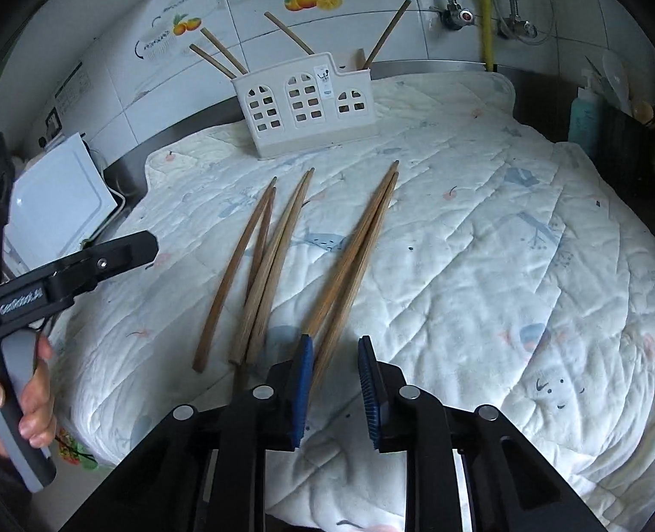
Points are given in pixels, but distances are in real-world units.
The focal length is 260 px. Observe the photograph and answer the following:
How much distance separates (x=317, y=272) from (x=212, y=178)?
12.28 inches

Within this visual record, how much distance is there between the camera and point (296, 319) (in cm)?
15.2

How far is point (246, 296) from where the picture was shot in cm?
17.3

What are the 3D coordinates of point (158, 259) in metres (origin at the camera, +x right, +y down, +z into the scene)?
(-0.186, -0.009, 0.247)

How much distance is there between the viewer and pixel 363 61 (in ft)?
0.984

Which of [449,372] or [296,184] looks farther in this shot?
[296,184]

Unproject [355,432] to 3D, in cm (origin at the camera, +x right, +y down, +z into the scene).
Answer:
(1.2, 7.2, 9.8)

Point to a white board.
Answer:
(55, 204)

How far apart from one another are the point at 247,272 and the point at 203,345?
6.6 centimetres

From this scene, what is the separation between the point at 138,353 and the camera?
15.9cm

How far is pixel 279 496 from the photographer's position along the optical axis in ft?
0.268

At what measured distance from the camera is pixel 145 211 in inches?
15.33

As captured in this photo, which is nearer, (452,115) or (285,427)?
(285,427)

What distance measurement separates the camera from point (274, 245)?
19.8cm

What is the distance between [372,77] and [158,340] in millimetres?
484

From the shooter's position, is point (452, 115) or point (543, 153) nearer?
point (543, 153)

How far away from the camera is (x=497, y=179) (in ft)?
0.696

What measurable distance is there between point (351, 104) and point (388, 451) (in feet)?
1.250
